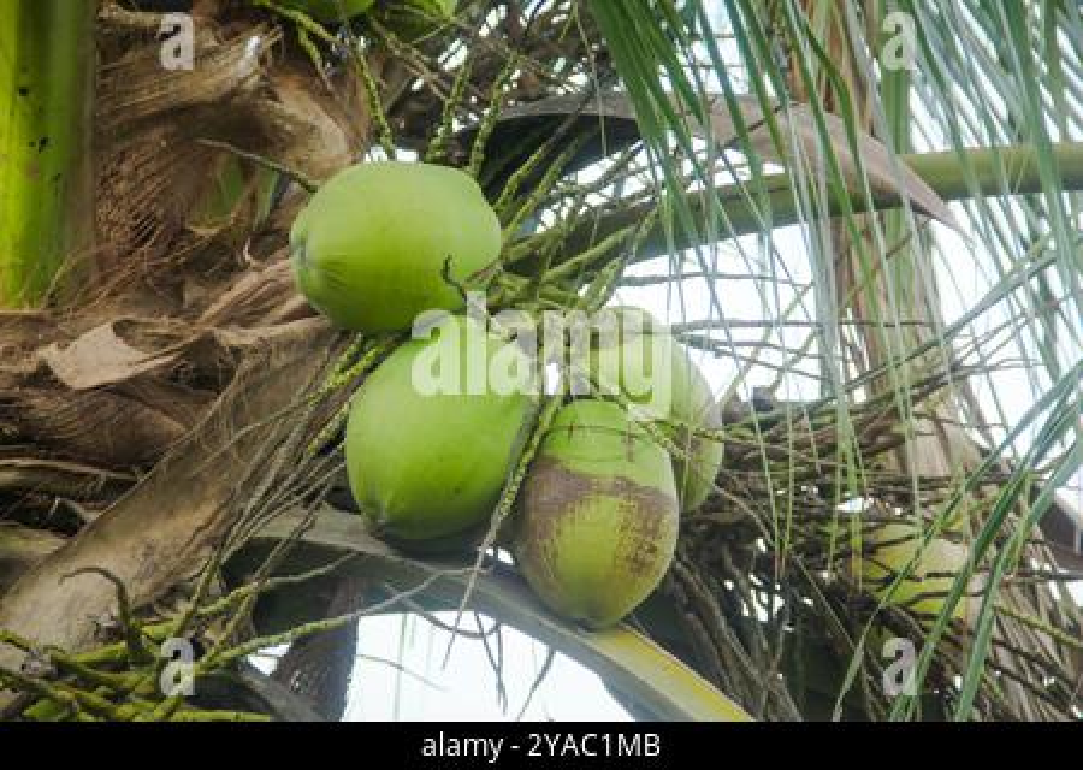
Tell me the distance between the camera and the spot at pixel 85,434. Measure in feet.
9.8
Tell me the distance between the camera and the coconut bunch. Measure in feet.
9.2
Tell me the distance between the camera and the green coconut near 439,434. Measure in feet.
9.1
